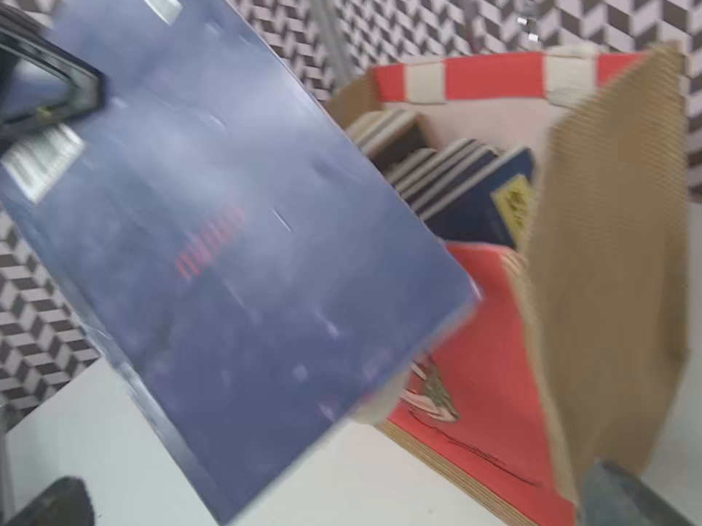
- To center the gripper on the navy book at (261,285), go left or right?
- Left.
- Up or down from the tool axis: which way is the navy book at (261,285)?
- Down.
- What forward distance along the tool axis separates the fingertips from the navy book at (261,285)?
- Approximately 108 mm.
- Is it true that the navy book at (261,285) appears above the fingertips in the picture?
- Yes.
